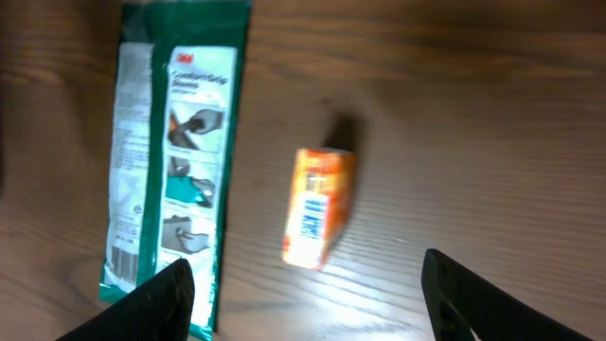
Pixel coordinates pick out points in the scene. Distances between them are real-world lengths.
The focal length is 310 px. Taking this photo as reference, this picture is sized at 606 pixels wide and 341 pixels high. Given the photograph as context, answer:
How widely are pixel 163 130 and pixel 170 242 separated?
0.101m

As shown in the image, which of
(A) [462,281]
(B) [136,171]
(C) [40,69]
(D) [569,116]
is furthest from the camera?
(C) [40,69]

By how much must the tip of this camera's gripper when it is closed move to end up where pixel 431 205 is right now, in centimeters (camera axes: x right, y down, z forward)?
(9.1, -1.0, 11.7)

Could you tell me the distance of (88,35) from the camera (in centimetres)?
30.9

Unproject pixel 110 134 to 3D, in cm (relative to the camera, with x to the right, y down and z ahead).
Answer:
(-19.2, -3.6, 30.9)

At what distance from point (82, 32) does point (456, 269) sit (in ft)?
1.274

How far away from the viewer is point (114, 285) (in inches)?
12.08

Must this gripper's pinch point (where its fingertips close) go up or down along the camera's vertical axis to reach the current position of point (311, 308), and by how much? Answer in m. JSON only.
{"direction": "down", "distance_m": 0.078}

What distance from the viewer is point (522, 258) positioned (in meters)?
0.196

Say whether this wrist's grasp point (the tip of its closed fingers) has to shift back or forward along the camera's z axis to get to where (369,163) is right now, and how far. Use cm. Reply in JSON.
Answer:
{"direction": "forward", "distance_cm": 12.9}

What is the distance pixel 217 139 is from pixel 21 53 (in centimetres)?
28.4

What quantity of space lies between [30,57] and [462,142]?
0.446 m

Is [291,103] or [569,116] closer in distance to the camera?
[569,116]

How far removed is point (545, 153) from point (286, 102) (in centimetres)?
17.7

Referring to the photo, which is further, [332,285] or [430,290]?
[332,285]

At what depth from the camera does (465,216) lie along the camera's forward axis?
0.205 meters

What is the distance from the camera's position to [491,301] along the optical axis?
0.210 feet

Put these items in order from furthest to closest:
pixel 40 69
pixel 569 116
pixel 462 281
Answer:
pixel 40 69 → pixel 569 116 → pixel 462 281

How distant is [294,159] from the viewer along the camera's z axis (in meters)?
0.244

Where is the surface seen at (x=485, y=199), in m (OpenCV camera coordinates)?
(0.122, 0.020, 0.201)

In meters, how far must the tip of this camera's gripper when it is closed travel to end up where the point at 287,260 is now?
0.101

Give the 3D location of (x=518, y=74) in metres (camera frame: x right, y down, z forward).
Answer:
(0.136, -0.059, 0.189)

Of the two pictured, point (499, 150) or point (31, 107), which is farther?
point (31, 107)

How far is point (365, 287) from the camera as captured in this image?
0.762ft

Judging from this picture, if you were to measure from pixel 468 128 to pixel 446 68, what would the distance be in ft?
0.138

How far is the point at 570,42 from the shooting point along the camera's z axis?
179 mm

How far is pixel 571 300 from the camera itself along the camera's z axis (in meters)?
0.189
